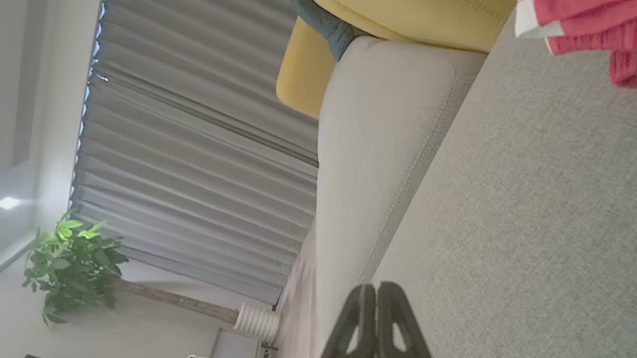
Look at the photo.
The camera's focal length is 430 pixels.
From the camera, how far is point (55, 127)?
A: 2.23 m
B: 4.02 m
Answer:
B: 4.02 m
How far away from the viewer does point (131, 237) sit?
A: 4.30 m
B: 2.45 m
C: 7.55 m
D: 13.24 m
Answer:
A: 4.30 m
How much distance separates the camera from point (124, 284)?
A: 1.72 m
B: 0.79 m
C: 3.76 m
Answer:
C: 3.76 m
Work out how far point (351, 192) is from the camera's viewpoint.
A: 0.20 m
B: 0.10 m
C: 0.82 m
D: 0.41 m
Answer:
C: 0.82 m
So how far away from us is point (565, 246) in this picture?
A: 0.37 m
B: 0.19 m
C: 0.72 m
Answer:
B: 0.19 m
Let me know whether point (633, 334) is farther from the camera than 0.3 m.
A: No
B: Yes
Answer:
A: No
Give me the depth of point (249, 214).
A: 4.21 m
B: 6.14 m
C: 8.95 m
Answer:
A: 4.21 m
